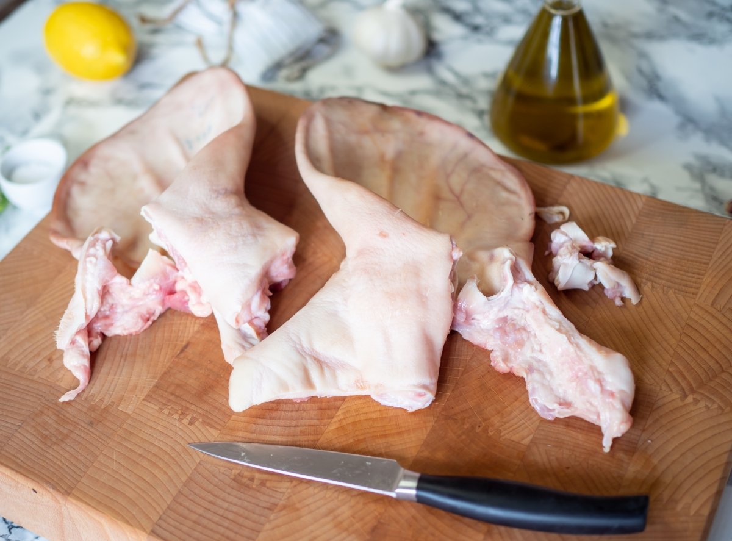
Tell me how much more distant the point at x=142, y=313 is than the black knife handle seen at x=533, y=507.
~11.0 cm.
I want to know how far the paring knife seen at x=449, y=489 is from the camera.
~54.2 cm.
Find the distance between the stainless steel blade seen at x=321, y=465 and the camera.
~56.9 cm.
